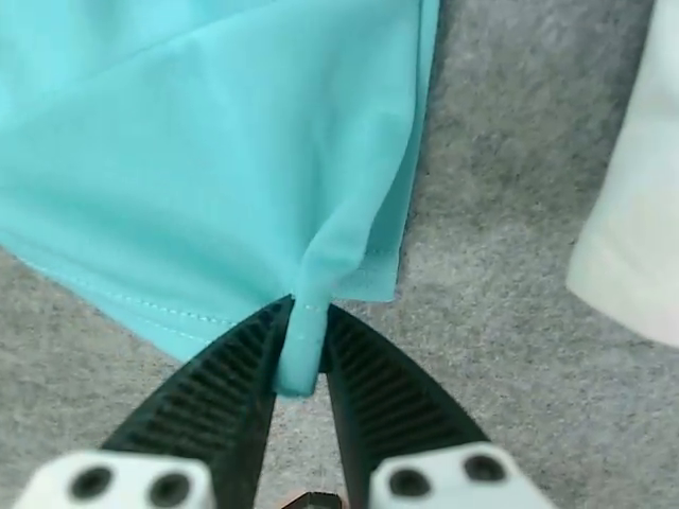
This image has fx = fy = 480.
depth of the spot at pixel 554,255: 5.7 inches
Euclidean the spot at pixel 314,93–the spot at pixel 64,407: 5.9 inches
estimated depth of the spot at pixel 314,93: 4.7 inches
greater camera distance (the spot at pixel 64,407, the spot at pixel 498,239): The spot at pixel 64,407
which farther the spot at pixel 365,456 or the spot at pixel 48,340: The spot at pixel 48,340
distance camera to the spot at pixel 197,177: 5.2 inches
